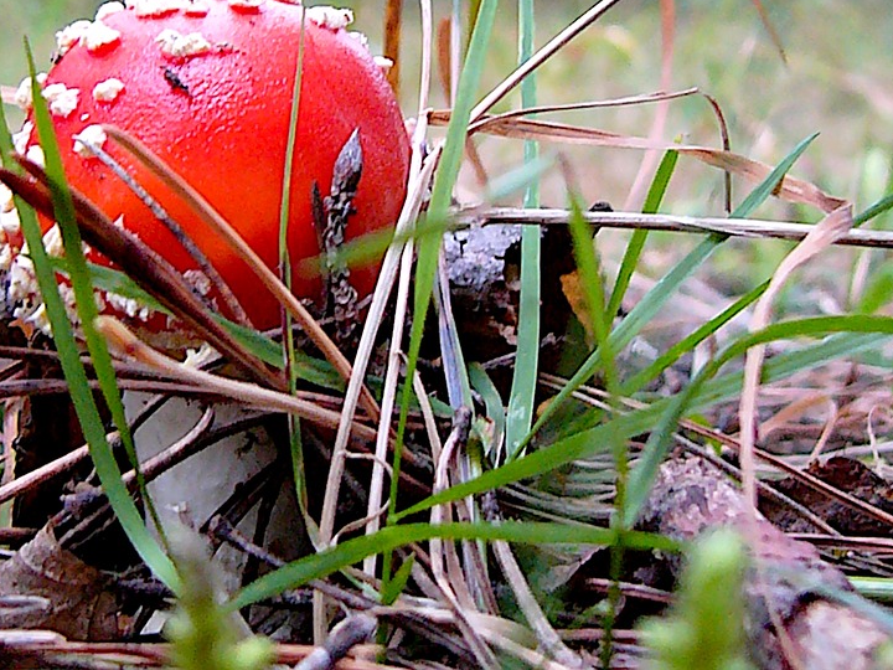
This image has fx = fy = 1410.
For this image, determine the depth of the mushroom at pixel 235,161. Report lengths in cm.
19.8
